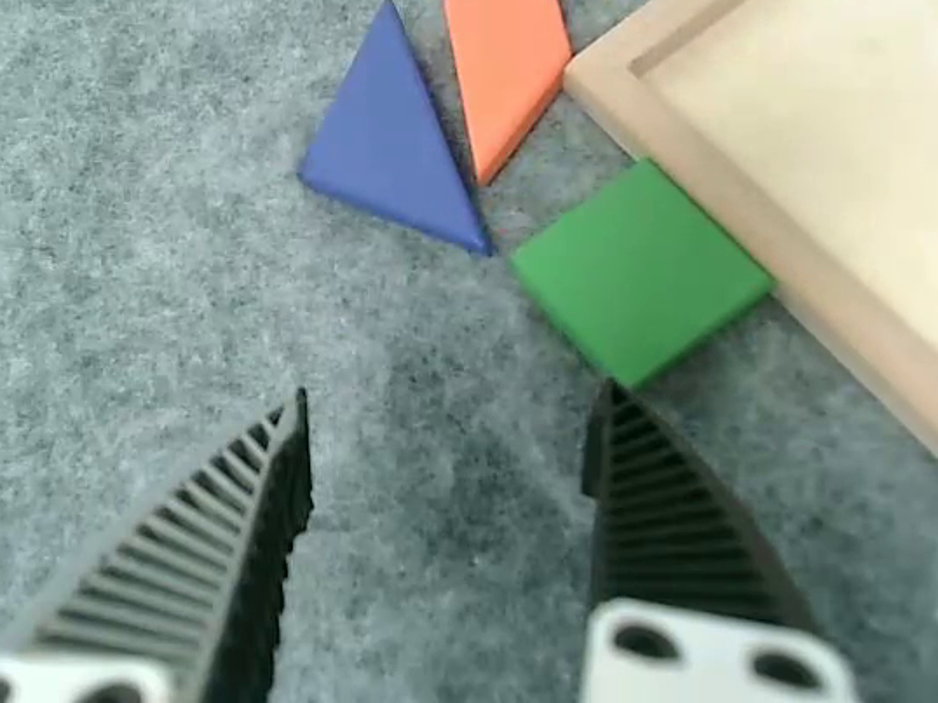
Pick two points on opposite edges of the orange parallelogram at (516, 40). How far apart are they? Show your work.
True span ~ 2.6 cm
Edges: (452, 52), (569, 31)
Span in pixels = sqrt((569 - 452)**2 + (52 - 31)**2) = 119 px
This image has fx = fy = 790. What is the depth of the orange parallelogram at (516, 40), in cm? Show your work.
Depth = focal length * true span / span in pixels = 790 * 2.6 / 119 = 17.3 cm
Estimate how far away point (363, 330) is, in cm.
17.0
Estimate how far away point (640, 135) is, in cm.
16.2
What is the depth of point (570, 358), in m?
0.159
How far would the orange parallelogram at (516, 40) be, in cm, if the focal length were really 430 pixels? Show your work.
Depth = focal length * true span / span in pixels = 430 * 2.6 / 119 = 9.4 cm
